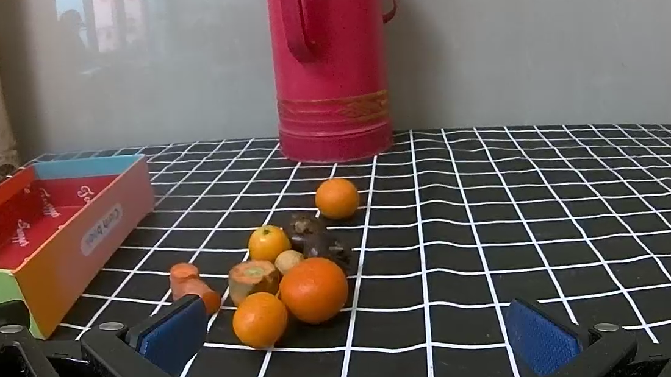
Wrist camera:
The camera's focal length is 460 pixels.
Operator: Judging by depth from the camera, is the box at pixel (x=14, y=229) closer or farther than the orange fruit at pixel (x=316, y=286)?
1: farther 2: closer
Robot: 1
Operator: From the camera's view, to reach the orange fruit at pixel (x=316, y=286), which way must the box at pixel (x=14, y=229) travel horizontally?
1: left 2: right
Robot: 2
Operator: The gripper's maximum opening is 0.08 metres. Is the orange fruit at pixel (x=316, y=286) narrow enough to go between the fingers?
1: Yes 2: No
Robot: 1
Operator: On screen, must the orange fruit at pixel (x=316, y=286) move down or up to reach the box at pixel (x=14, y=229)?
1: down 2: up
Robot: 2
